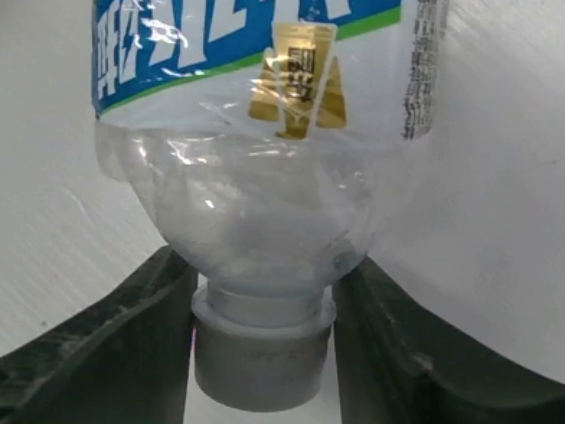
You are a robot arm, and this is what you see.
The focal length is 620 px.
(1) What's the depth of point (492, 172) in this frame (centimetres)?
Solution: It's 15.2 centimetres away.
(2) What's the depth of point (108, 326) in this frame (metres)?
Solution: Around 0.094 metres.
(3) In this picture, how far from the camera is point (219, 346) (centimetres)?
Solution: Around 12.4 centimetres.
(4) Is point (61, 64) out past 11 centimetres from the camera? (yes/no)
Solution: yes
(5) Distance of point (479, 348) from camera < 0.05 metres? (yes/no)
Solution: no
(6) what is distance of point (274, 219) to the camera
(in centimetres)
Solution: Somewhere near 10.8 centimetres.
